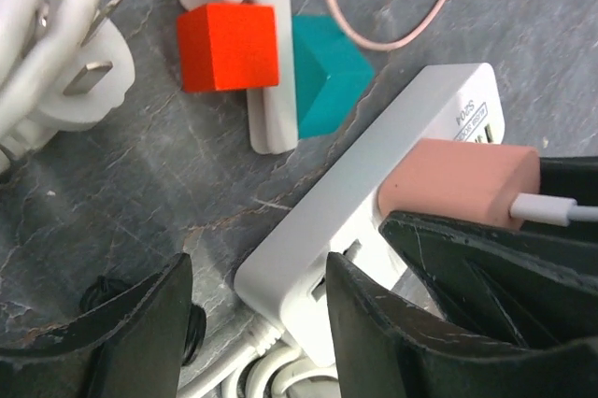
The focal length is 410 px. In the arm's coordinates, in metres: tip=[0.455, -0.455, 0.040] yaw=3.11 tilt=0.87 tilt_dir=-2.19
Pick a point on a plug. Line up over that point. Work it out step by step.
Plug: pixel (457, 182)
Spot straight below the gripper: (227, 248)
Error right in the image: about 0.058 m
Error up in the image: about 0.030 m
Image right, in the arm's axes = (cos(yaw), sin(yaw)) = (cos(3.11), sin(3.11)) = (-1.000, 0.032)
Image up, in the arm's axes = (-sin(yaw), cos(yaw)) = (-0.032, -1.000)
Move = error right * image right + error up * image up = 0.058 * (-1.000, 0.032) + 0.030 * (-0.032, -1.000) = (-0.059, -0.028) m
Target = tip + move = (0.455, -0.455) + (-0.059, -0.028) = (0.396, -0.483) m
Length of the move = sqrt((-0.059)^2 + (-0.028)^2) = 0.065 m
Lined up before the move (within 0.02 m)? 0.065 >= 0.02, so no
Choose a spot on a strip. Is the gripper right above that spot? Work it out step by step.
Strip: pixel (384, 154)
Spot straight below the gripper: (227, 248)
Error right in the image: about 0.063 m
Error up in the image: about 0.037 m
Image right, in the arm's axes = (cos(yaw), sin(yaw)) = (cos(3.11), sin(3.11)) = (-1.000, 0.032)
Image up, in the arm's axes = (-sin(yaw), cos(yaw)) = (-0.032, -1.000)
Move = error right * image right + error up * image up = 0.063 * (-1.000, 0.032) + 0.037 * (-0.032, -1.000) = (-0.064, -0.035) m
Target = tip + move = (0.455, -0.455) + (-0.064, -0.035) = (0.391, -0.490) m
Length of the move = sqrt((-0.064)^2 + (-0.035)^2) = 0.073 m
Lined up (within 0.02 m)? 0.073 >= 0.02, so no
